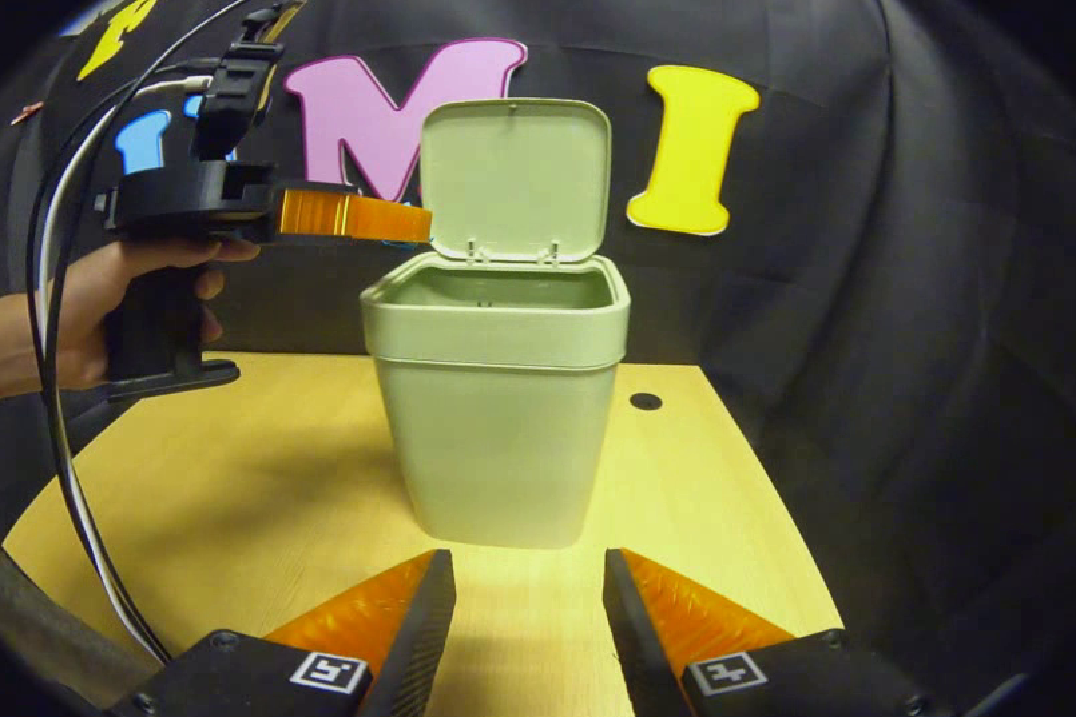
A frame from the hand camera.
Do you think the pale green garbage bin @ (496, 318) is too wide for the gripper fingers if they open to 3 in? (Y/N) Y
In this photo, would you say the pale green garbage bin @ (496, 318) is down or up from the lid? Down
